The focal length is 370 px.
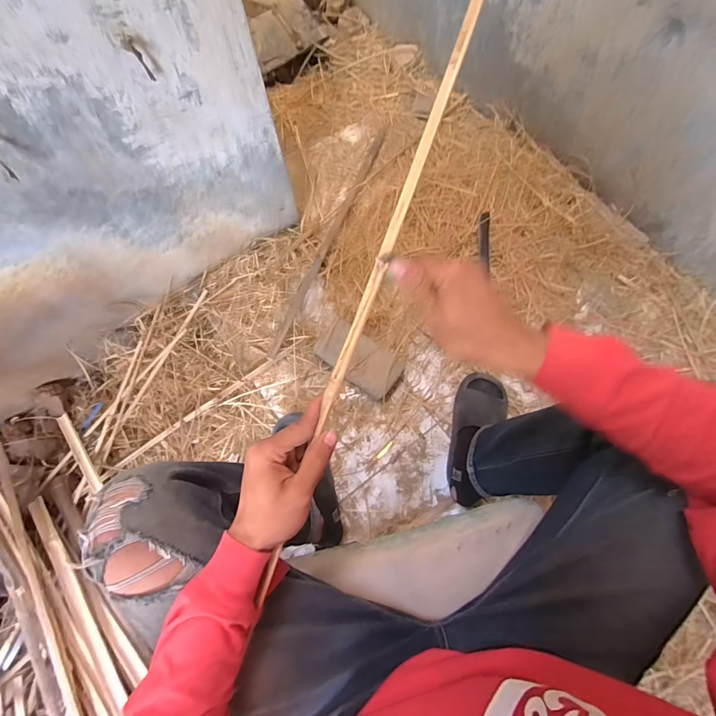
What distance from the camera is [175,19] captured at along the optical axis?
54.5 centimetres

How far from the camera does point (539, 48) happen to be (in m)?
0.961

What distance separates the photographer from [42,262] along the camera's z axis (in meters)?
0.695

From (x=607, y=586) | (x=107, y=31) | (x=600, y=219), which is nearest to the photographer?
(x=607, y=586)

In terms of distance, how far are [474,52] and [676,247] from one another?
788 mm

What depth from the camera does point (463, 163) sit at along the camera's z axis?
109.9cm

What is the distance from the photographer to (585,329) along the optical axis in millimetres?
966

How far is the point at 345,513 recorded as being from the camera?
83.9 cm

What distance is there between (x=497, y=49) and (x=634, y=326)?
33.20 inches

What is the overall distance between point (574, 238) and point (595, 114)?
302mm

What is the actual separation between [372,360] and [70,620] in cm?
82.1

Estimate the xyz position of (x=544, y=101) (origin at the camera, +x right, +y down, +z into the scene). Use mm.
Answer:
(514, -708, 1028)

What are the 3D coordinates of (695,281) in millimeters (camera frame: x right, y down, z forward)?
(867, -196, 959)

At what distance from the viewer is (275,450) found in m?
0.336

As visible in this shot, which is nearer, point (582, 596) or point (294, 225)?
point (582, 596)

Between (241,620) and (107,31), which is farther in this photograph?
(107,31)

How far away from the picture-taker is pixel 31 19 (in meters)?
0.456

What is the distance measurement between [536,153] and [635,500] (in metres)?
1.053

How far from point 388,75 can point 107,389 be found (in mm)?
1290

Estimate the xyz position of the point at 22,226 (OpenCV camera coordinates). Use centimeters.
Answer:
(-56.6, -22.2, 63.0)

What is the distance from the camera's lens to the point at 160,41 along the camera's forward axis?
0.554 m

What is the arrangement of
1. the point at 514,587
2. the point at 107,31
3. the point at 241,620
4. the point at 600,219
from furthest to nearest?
the point at 600,219, the point at 107,31, the point at 514,587, the point at 241,620

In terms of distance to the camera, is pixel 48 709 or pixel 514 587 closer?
pixel 514 587
